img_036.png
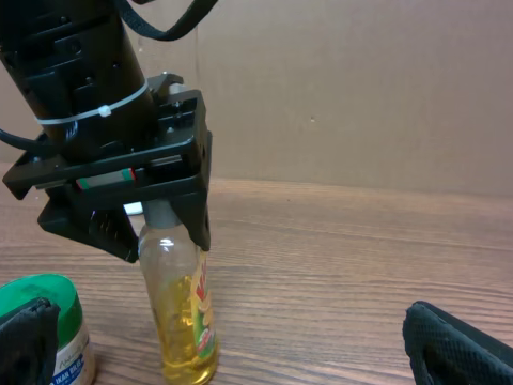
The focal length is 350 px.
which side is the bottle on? Left
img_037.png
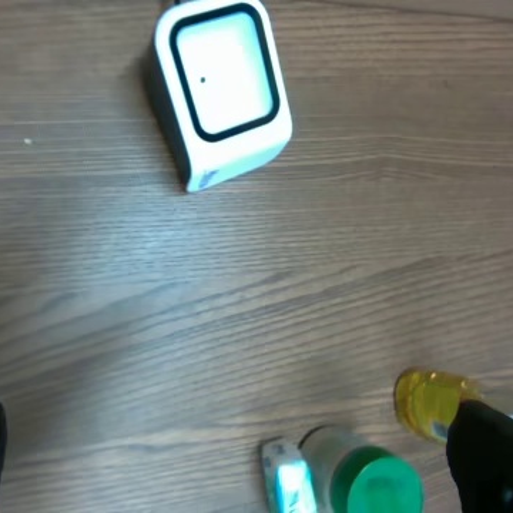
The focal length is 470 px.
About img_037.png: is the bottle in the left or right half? Right
